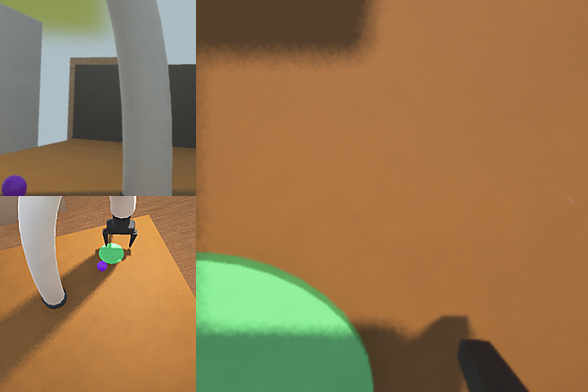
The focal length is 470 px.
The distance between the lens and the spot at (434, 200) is 4.8 inches.
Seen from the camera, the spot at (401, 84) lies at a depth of 4.2 inches.
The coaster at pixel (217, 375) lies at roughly 5.1 inches from the camera.
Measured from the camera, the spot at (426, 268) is 5.2 inches away.
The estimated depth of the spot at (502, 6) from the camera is 4.1 inches.
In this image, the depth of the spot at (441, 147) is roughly 4.6 inches.
